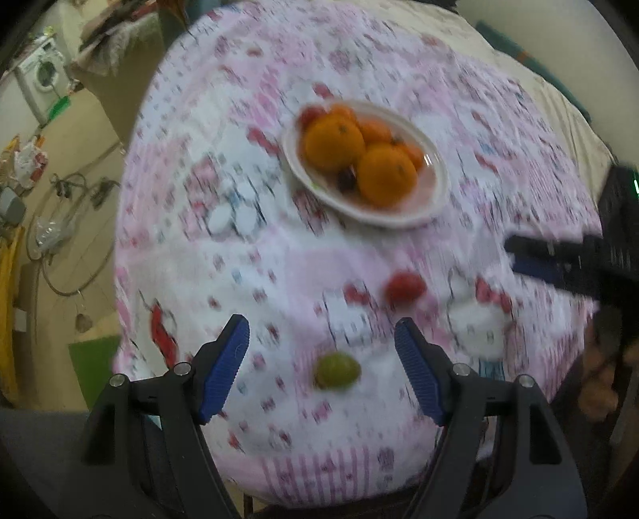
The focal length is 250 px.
Of pixel (453, 242) and pixel (317, 284), the camera is farther from pixel (453, 242).
Of pixel (161, 82) and pixel (531, 245), the camera is farther from pixel (161, 82).
From pixel (348, 262) to pixel (383, 236) it is 4.9 cm.
In the real scene, pixel (161, 82) and pixel (453, 242) are separated by 44.0 cm, point to point.
Taking depth into account, pixel (317, 284) and pixel (531, 245) are 17.0 cm apart.
In this image, the depth of pixel (348, 262) is roughly 21.6 cm.
